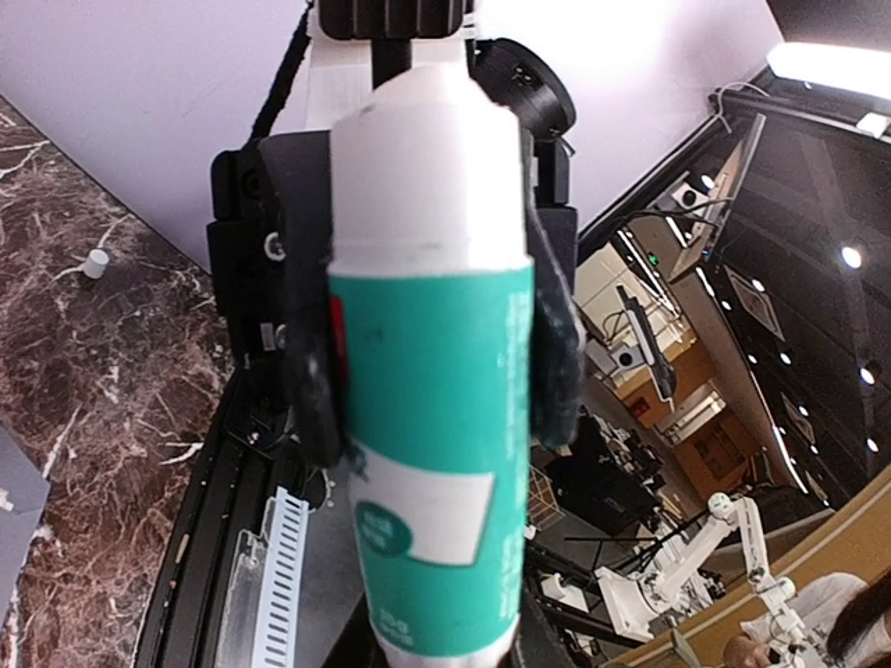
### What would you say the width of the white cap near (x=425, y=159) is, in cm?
2.0 cm.

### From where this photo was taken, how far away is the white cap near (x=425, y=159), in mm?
44 mm.

